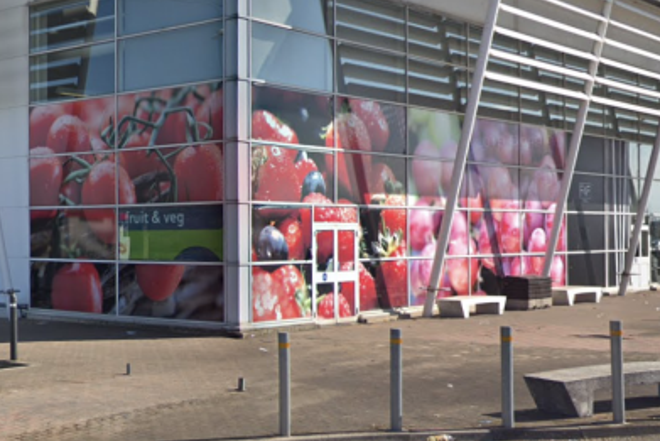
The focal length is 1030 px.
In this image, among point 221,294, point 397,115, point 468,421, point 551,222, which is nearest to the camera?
point 468,421

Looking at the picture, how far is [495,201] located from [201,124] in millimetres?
10375

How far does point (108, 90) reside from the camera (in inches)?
864

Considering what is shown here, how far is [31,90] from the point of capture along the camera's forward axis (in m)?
23.4

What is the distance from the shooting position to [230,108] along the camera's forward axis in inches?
782

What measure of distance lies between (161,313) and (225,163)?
3.47 metres

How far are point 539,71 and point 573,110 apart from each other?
10.5 feet

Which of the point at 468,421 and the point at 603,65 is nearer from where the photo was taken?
the point at 468,421

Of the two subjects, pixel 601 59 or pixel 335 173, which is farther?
pixel 601 59

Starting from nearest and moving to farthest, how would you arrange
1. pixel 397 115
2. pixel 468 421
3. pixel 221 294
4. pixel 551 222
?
pixel 468 421 → pixel 221 294 → pixel 397 115 → pixel 551 222

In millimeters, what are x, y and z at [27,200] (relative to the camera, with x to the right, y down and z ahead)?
(-7023, -458, 23498)

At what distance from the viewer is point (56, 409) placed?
11.7 m

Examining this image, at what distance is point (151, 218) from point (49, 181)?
3.26 m

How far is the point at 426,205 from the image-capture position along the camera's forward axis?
999 inches

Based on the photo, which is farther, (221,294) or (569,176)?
(569,176)

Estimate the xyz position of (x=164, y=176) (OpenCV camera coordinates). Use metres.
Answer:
(-3.41, -0.90, 21.02)

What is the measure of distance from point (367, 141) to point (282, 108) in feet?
10.0

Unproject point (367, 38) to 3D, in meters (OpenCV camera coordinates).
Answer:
(0.84, -4.17, 23.37)

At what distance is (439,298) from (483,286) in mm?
2310

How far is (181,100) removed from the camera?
67.8ft

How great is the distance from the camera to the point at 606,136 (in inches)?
1328

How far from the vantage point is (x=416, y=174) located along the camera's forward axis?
25.0 meters

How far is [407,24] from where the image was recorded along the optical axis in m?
24.6
